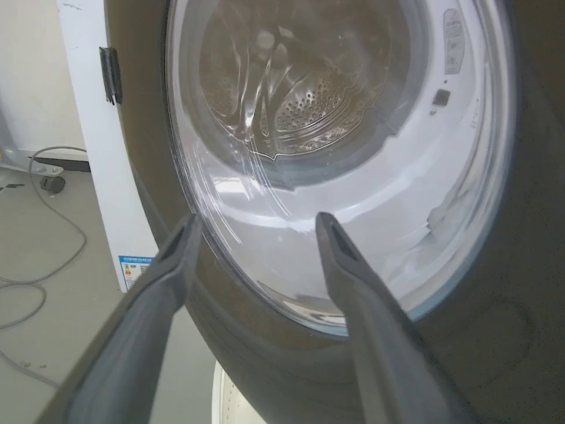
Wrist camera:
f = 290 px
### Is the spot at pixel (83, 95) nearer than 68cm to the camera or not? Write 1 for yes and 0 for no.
1

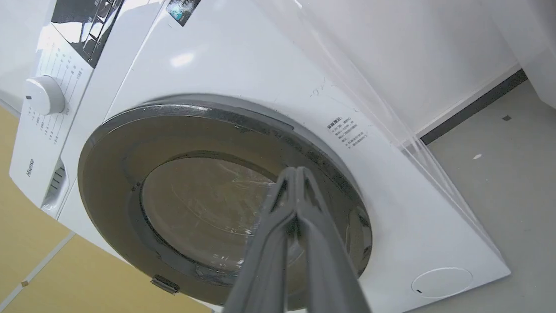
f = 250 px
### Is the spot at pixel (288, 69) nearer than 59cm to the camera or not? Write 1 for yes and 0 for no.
1

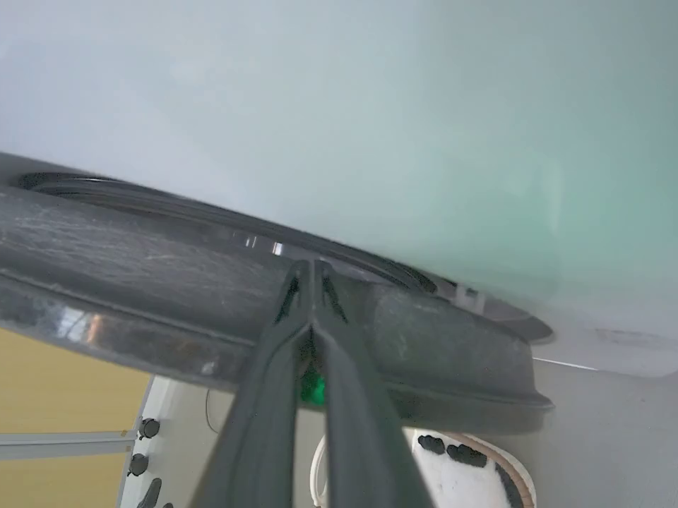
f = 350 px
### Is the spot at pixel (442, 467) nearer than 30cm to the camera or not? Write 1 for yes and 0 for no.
0

